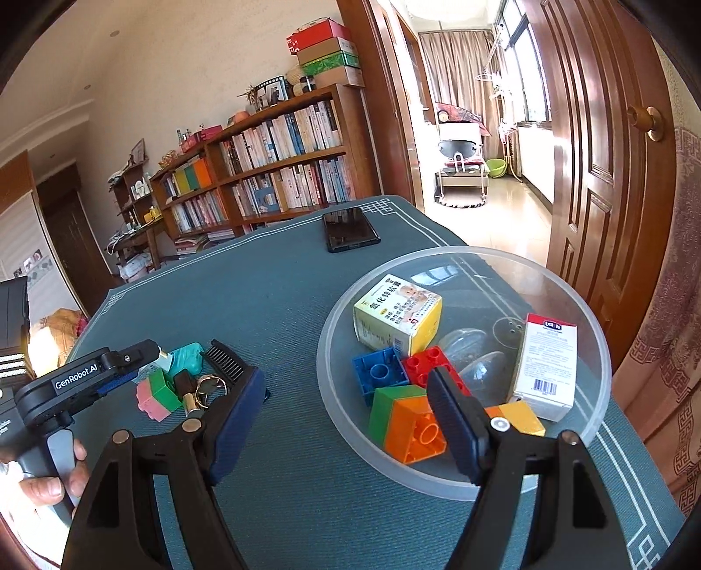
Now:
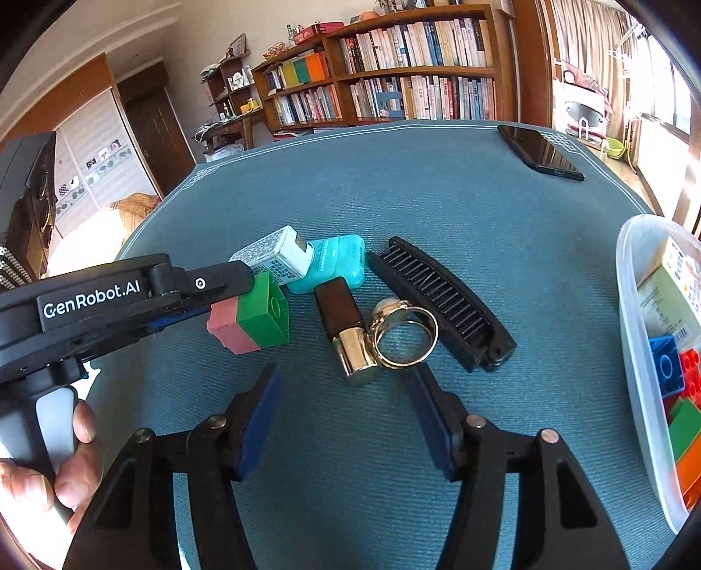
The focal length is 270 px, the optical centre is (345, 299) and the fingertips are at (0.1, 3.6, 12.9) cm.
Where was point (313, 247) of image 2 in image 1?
[173, 354]
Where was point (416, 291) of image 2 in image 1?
[219, 369]
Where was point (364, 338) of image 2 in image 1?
[193, 397]
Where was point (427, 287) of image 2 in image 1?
[225, 365]
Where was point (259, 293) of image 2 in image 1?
[159, 376]
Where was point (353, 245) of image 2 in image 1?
[193, 349]
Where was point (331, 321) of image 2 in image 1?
[179, 392]
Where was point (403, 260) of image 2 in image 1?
[216, 353]
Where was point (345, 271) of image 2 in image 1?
[188, 365]
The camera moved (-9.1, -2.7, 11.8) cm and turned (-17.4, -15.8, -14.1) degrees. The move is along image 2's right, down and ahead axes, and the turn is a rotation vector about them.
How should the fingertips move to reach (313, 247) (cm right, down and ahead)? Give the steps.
Match in image 1: (173, 354)
Lens distortion: too large to triangulate
Depth by eye ≈ 17.3 cm
Right of the camera = (x − centre x) × depth ÷ focal length = (313 − 345) × 17.3 ÷ 270 = -2.1 cm
Down from the camera = (y − centre y) × depth ÷ focal length = (247 − 299) × 17.3 ÷ 270 = -3.3 cm
From the fingertips = (right, down, depth) − fingertips = (-2.1, -3.3, 17.3) − (0.1, 3.6, 12.9) = (-2.2, -6.9, 4.4) cm
Between the fingers? no
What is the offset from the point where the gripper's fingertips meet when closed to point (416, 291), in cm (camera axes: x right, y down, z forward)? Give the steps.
Match in image 1: (219, 369)
Lens distortion: too large to triangulate
Depth by eye ≈ 13.8 cm
Right of the camera = (x − centre x) × depth ÷ focal length = (416 − 345) × 13.8 ÷ 270 = 3.6 cm
Down from the camera = (y − centre y) × depth ÷ focal length = (291 − 299) × 13.8 ÷ 270 = -0.4 cm
From the fingertips = (right, down, depth) − fingertips = (3.6, -0.4, 13.8) − (0.1, 3.6, 12.9) = (3.5, -4.0, 0.9) cm
Between the fingers? no
